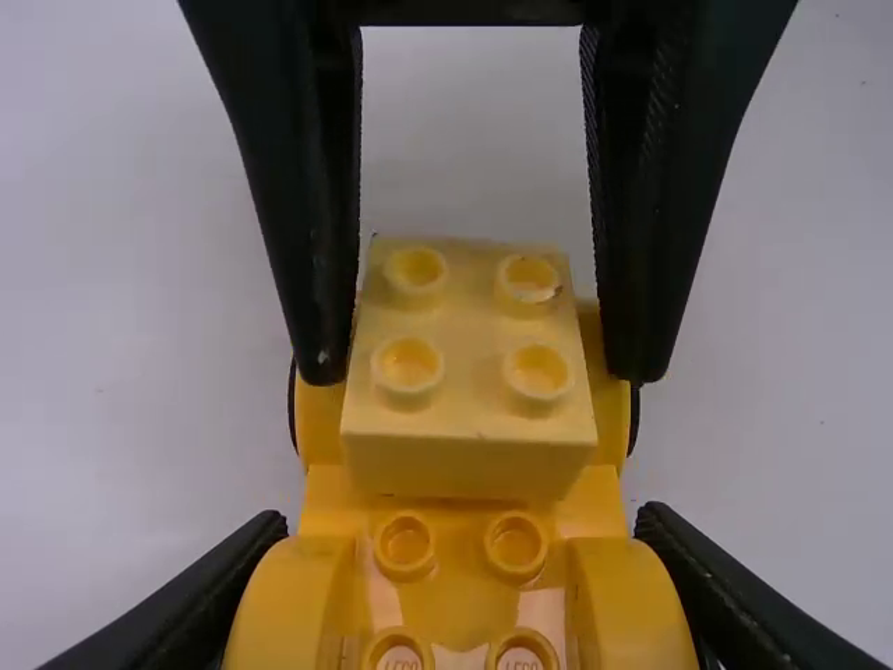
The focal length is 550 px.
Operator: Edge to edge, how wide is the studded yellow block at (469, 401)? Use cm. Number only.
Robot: 3.2
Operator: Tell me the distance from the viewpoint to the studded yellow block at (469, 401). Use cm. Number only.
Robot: 7.3
